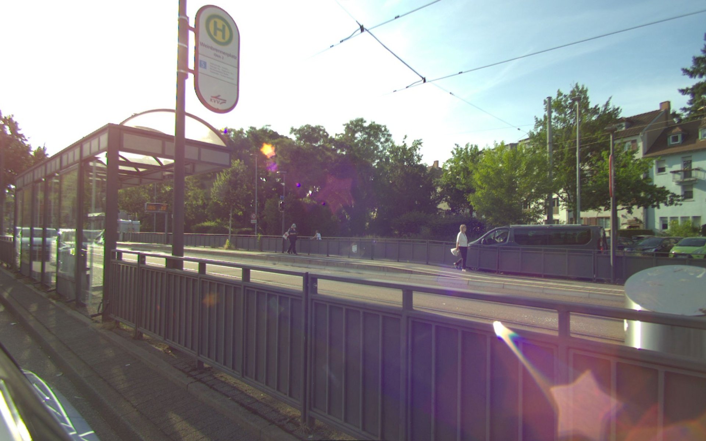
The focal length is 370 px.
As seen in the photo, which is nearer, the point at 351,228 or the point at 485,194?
the point at 485,194

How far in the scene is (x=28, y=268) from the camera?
8406 mm

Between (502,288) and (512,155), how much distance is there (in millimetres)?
17076

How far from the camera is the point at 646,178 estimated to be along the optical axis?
21.7m

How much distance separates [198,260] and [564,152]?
109ft

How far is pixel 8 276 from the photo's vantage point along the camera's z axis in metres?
9.62

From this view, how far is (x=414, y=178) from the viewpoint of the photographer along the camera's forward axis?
3502 cm

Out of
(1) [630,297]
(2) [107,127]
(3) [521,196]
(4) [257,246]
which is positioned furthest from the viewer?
(3) [521,196]

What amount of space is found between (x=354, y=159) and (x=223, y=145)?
2571 cm

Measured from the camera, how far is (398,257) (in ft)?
51.9

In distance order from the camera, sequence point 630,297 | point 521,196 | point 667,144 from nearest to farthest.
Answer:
point 630,297 < point 521,196 < point 667,144

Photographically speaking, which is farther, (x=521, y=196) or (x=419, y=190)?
(x=419, y=190)

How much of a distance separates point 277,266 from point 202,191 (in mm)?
31272

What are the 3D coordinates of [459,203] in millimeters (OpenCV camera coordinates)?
(10239, -1382, 33527)

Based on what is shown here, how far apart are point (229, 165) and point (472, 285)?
767 cm

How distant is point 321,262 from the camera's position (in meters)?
14.9

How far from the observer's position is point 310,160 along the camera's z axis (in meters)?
30.4

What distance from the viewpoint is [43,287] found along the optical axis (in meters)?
7.54

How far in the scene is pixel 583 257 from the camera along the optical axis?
11379 millimetres

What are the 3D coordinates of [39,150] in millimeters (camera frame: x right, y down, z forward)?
(-13579, -2941, 16185)

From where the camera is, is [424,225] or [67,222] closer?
[67,222]

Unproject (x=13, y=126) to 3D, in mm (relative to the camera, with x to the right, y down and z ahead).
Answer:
(-14562, -3934, 15993)

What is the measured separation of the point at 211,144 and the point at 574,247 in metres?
12.4
